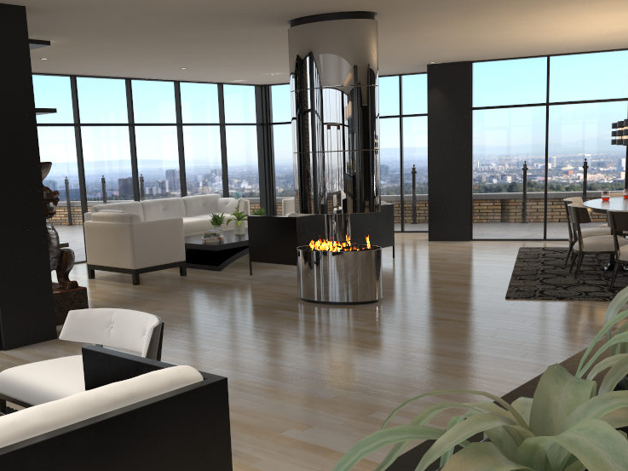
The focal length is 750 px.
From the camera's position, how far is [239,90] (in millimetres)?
13607

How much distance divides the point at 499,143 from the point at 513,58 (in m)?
1.25

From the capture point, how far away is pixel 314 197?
7331 millimetres

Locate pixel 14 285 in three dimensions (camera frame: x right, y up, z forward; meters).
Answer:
(-2.44, -0.41, 6.01)

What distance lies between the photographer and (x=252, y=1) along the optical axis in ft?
20.8

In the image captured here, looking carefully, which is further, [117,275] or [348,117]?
[117,275]

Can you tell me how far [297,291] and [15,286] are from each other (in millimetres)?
3114

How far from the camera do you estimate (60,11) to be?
6324 mm

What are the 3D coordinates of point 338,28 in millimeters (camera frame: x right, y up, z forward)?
(220, 1889, 7053)

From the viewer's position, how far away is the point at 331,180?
7229mm

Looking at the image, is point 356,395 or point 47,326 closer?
point 356,395

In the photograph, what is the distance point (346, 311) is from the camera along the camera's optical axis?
7.07 metres

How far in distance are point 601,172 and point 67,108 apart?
25.8ft

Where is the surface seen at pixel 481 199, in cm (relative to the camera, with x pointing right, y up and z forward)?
(260, 55, 1195)

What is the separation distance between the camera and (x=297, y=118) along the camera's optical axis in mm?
7370

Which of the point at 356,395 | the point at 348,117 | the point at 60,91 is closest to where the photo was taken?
the point at 356,395

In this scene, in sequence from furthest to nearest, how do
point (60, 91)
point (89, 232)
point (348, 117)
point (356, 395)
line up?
point (60, 91)
point (89, 232)
point (348, 117)
point (356, 395)

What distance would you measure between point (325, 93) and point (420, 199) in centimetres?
655

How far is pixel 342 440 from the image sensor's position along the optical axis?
153 inches

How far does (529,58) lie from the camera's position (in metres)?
11.5

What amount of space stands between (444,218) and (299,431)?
8.39 m

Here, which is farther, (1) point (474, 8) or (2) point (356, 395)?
(1) point (474, 8)

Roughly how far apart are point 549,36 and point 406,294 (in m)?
3.87
